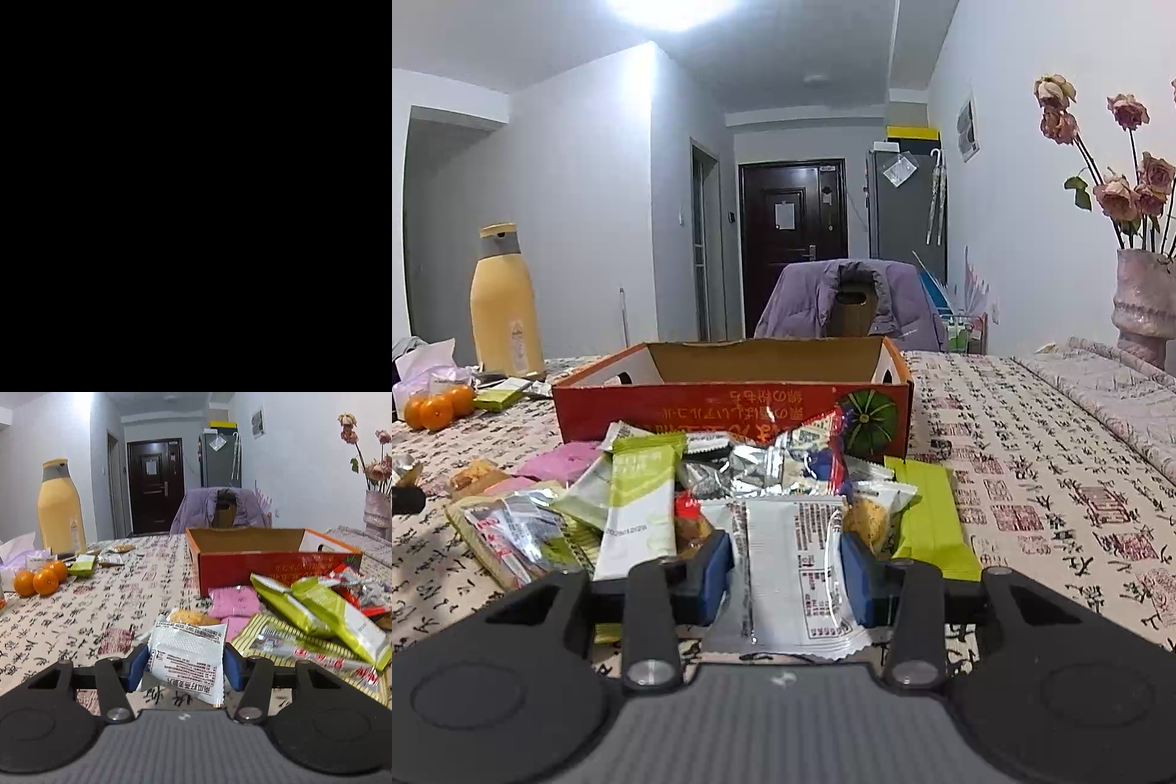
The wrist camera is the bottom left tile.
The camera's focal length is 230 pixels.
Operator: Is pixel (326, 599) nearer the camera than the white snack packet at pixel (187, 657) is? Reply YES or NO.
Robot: NO.
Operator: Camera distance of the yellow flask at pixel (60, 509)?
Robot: 51.9 cm.
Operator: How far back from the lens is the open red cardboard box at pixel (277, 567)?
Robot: 33.4 cm.
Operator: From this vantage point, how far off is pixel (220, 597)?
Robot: 29.6 cm.
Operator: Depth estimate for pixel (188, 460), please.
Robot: 427.7 cm.
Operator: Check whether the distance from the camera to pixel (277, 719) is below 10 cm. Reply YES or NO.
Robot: YES.
